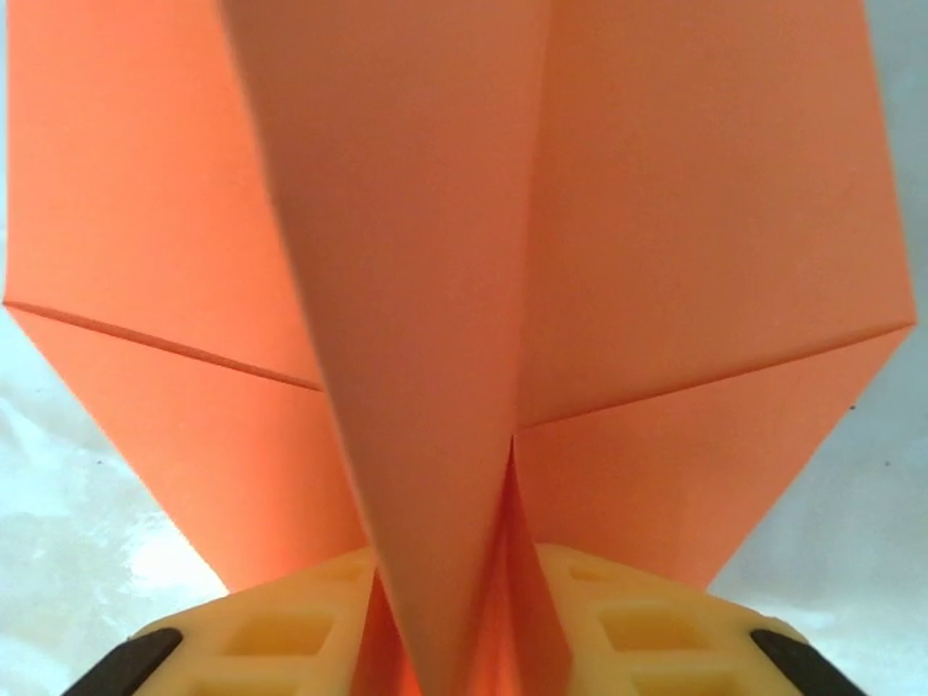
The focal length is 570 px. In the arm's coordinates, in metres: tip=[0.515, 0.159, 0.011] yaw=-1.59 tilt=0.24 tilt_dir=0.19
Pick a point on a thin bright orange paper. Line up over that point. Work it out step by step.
Thin bright orange paper: pixel (590, 231)
Where the gripper would land: (468, 569)
Gap right in the image ≈ 0.017 m
Gap up in the image ≈ 0.054 m
Image right, in the arm's axes = (cos(yaw), sin(yaw)) = (cos(-1.59), sin(-1.59)) = (-0.019, -1.000)
Image up, in the arm's axes = (-sin(yaw), cos(yaw)) = (1.000, -0.019)
Move = gap right × image right + gap up × image up = 0.017 × (-0.019, -1.000) + 0.054 × (1.000, -0.019) = (0.054, -0.018) m
Goal = tip + move = (0.515, 0.159) + (0.054, -0.018) = (0.569, 0.141) m
Length of the move = √(0.054² + (-0.018)²) = 0.057 m
Lined up before moving (within 0.02 m)? 0.057 ≥ 0.02, so no
